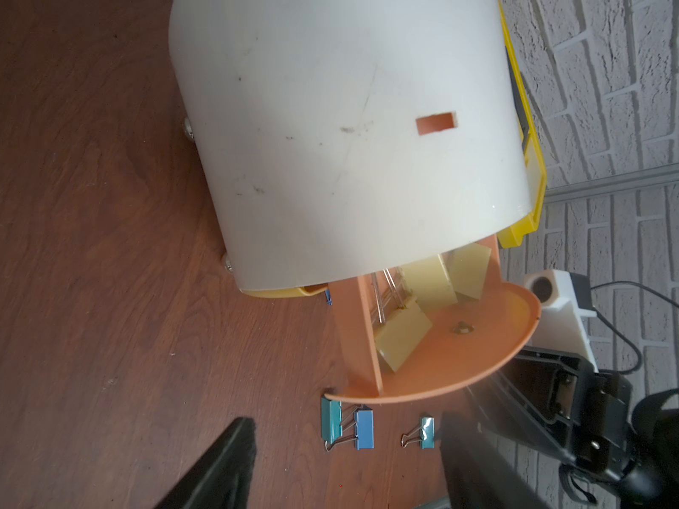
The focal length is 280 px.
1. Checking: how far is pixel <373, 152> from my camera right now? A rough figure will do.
Approx. 0.13 m
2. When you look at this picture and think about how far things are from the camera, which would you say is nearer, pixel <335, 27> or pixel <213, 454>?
Pixel <213, 454>
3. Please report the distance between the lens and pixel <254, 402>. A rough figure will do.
Approx. 0.32 m
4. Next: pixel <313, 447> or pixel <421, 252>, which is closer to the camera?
Pixel <421, 252>
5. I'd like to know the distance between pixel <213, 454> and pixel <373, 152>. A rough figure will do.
Approx. 0.12 m
